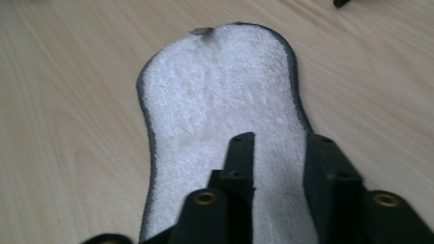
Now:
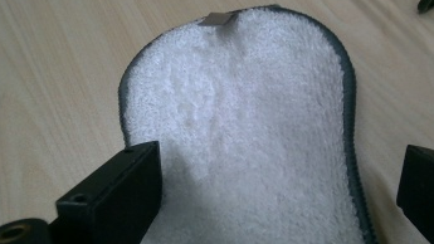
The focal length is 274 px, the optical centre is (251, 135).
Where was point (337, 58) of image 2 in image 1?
[282, 46]
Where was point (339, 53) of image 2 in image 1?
[282, 43]
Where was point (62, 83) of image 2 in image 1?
[96, 95]
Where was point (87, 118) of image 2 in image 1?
[116, 114]
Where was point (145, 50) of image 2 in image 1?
[153, 58]
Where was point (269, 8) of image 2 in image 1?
[234, 23]
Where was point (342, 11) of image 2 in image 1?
[285, 16]
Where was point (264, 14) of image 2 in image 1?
[231, 26]
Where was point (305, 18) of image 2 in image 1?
[258, 26]
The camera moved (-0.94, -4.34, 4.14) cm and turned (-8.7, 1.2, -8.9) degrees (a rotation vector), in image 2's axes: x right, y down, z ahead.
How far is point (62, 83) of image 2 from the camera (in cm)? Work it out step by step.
Match in image 1: (96, 95)
Lens distortion: small
Corrected for the turn = (96, 95) rotated by (8.7, -1.2, 8.9) degrees = (93, 25)
Shift in y = 25 - 83 = -58 px
Pixels from centre = 25 - 135 = -110 px
Depth = (focal length * move down - pixels from centre * move ahead) / shift = (274 * (-4.34) - (-110) * 4.14) / (-58) = (-1189.16 - (-455.4)) / (-58) = -733.76 / (-58) = 12.7 cm
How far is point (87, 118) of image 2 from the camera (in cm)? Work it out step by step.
Match in image 1: (116, 114)
Lens distortion: small
Corrected for the turn = (116, 114) rotated by (8.7, -1.2, 8.9) degrees = (113, 49)
Shift in y = 49 - 118 = -69 px
Pixels from centre = 49 - 135 = -86 px
Depth = (focal length * move down - pixels from centre * move ahead) / shift = (274 * (-4.34) - (-86) * 4.14) / (-69) = (-1189.16 - (-356.04)) / (-69) = -833.12 / (-69) = 12.1 cm
